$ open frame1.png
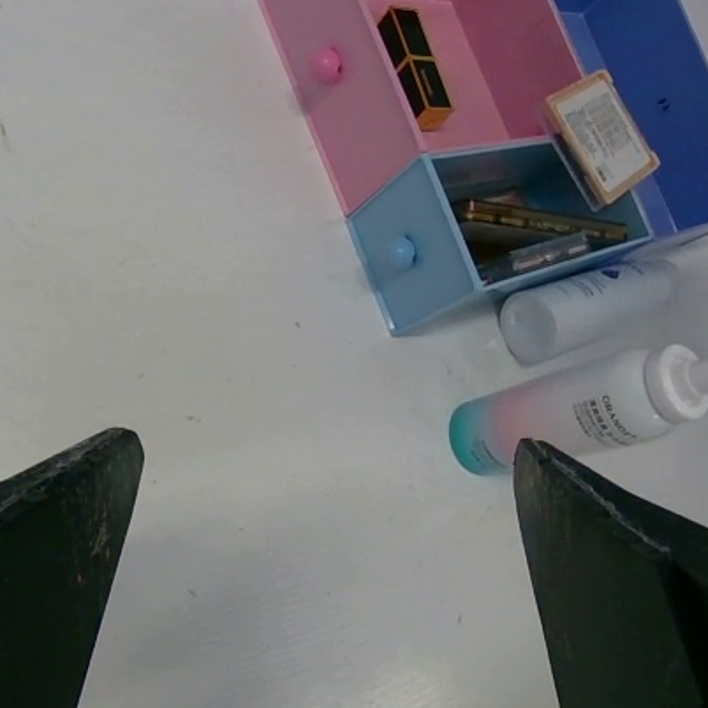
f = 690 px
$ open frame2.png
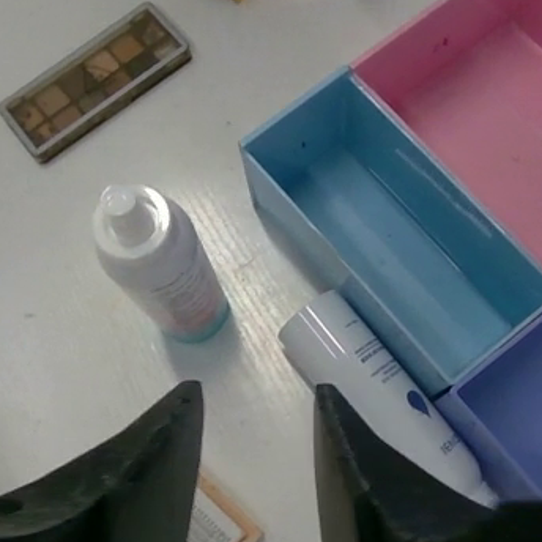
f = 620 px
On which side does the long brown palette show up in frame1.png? right
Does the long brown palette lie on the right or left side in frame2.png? left
